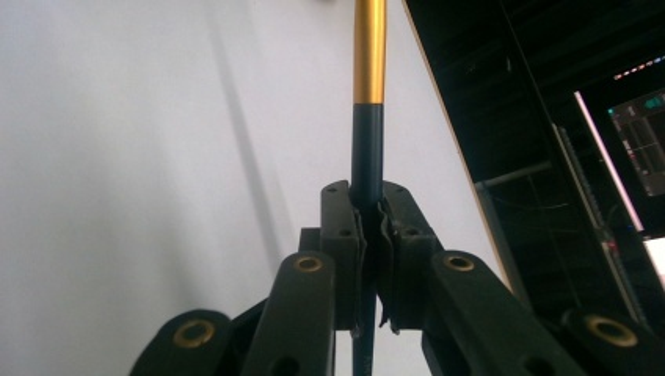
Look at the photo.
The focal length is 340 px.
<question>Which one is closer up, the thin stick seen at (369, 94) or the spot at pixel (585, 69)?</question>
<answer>Going with the thin stick seen at (369, 94).</answer>
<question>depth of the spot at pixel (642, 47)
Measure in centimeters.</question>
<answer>It's 152.3 centimeters away.</answer>
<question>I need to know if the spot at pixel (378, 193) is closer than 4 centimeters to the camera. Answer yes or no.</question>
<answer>No</answer>
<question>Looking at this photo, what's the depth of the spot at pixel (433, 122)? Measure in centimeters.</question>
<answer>Depth: 38.2 centimeters.</answer>
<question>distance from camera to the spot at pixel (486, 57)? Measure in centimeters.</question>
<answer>Its depth is about 138.6 centimeters.</answer>
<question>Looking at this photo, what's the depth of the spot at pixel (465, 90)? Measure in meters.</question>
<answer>Depth: 1.635 meters.</answer>
